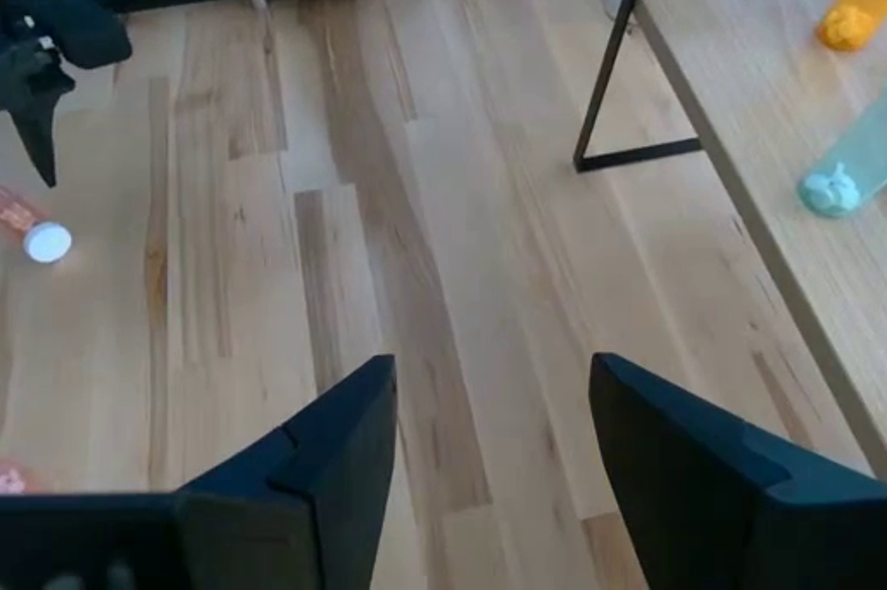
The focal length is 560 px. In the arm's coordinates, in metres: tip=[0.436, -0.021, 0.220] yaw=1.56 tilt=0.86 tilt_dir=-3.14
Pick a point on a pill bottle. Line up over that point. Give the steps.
Pill bottle: pixel (45, 238)
Going straight down, the gripper lands at: (475, 510)
Gap right in the picture ≈ -0.278 m
Gap up in the picture ≈ 0.159 m
Picture right, in the arm's axes = (cos(yaw), sin(yaw)) = (cos(1.56), sin(1.56)) = (0.011, 1.000)
Picture up, in the arm's axes = (-sin(yaw), cos(yaw)) = (-1.000, 0.011)
Move = gap right × picture right + gap up × picture up = -0.278 × (0.011, 1.000) + 0.159 × (-1.000, 0.011) = (-0.162, -0.276) m
Goal = tip + move = (0.436, -0.021) + (-0.162, -0.276) = (0.274, -0.297) m
Distance to move = √((-0.162)² + (-0.276)²) = 0.320 m
Lined up before the move (within 0.02 m)? 0.320 ≥ 0.02, so no
